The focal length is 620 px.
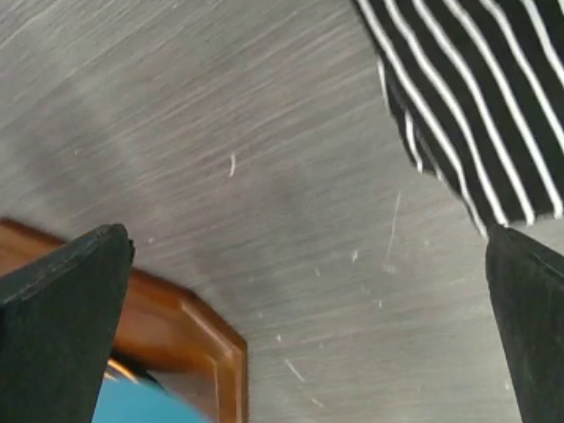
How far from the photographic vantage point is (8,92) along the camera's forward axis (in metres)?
0.34

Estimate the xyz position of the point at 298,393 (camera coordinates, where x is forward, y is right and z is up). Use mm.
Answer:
(379, 10, -108)

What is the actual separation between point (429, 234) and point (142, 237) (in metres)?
0.17

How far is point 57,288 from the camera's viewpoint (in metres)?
0.11

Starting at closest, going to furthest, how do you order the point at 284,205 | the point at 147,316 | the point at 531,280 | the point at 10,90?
the point at 531,280 < the point at 284,205 < the point at 10,90 < the point at 147,316

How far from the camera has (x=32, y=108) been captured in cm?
34.0

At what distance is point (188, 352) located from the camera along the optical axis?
0.38 metres

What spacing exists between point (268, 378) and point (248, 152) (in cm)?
16.0

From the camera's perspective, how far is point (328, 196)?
0.925 ft

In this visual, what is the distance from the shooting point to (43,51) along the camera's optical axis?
0.31 metres

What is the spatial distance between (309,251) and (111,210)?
0.12m

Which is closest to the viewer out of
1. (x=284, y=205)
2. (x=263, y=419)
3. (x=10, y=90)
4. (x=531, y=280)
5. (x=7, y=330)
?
(x=7, y=330)

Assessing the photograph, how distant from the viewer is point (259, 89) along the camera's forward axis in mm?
265

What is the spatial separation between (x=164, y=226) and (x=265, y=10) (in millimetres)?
149

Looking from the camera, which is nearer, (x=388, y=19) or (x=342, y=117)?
(x=388, y=19)

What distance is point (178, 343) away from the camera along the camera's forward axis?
37.7cm

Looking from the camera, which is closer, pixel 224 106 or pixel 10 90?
pixel 224 106

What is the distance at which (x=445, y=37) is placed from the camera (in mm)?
192

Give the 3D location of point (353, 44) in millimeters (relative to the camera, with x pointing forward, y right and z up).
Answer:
(234, 28, 64)

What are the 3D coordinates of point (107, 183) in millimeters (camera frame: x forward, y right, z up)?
(348, -96, 16)

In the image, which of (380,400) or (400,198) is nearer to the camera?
(400,198)

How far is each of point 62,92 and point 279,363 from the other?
194 millimetres
